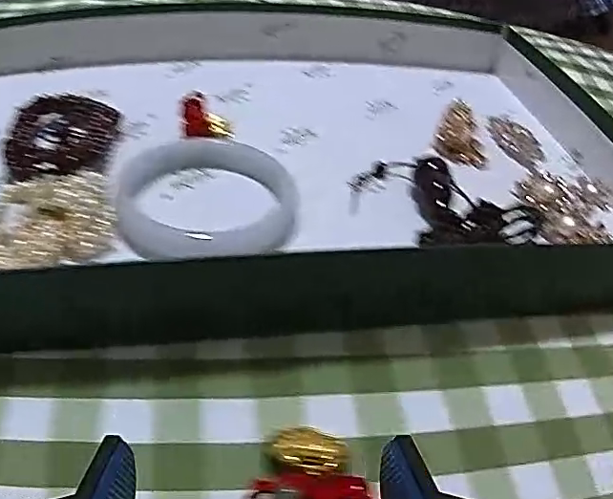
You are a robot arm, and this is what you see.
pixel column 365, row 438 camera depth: 15.9 cm
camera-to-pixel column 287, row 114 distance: 28.7 cm
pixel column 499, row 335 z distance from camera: 19.6 cm
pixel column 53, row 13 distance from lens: 28.6 cm
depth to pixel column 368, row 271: 16.9 cm
